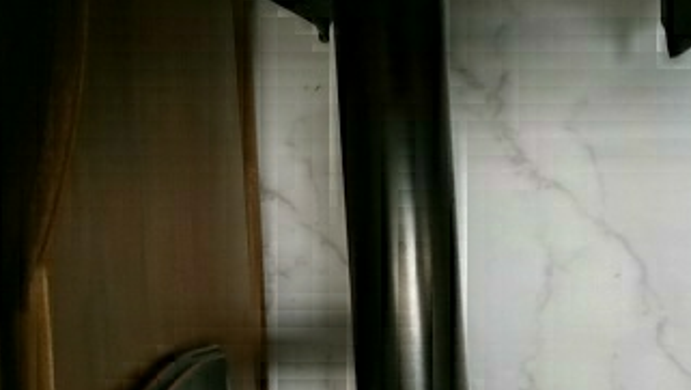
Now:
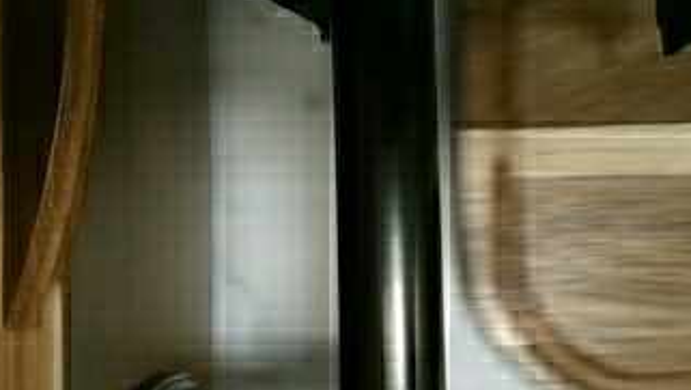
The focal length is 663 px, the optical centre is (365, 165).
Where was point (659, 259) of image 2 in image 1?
out of view
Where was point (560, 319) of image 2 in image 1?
out of view
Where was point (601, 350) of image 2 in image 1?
out of view
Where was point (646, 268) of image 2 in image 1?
out of view
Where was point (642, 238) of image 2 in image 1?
out of view
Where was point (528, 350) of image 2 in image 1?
out of view
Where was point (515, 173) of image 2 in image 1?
out of view
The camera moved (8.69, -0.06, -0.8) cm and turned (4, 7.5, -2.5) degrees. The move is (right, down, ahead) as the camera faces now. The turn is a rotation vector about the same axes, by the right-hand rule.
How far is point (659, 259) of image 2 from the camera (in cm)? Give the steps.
Match in image 1: out of view, so can't triangulate
Depth by eye ≈ 19.6 cm
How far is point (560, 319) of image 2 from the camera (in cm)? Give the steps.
Match in image 1: out of view, so can't triangulate
Depth by eye ≈ 19.6 cm
